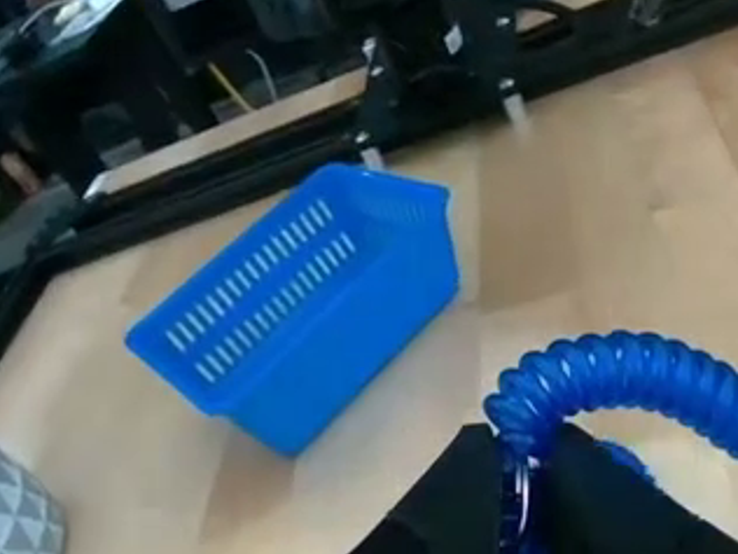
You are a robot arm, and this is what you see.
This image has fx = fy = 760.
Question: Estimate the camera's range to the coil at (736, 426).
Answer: 9.6 centimetres

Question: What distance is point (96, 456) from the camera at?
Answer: 44.7 centimetres

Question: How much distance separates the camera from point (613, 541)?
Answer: 6.8 centimetres

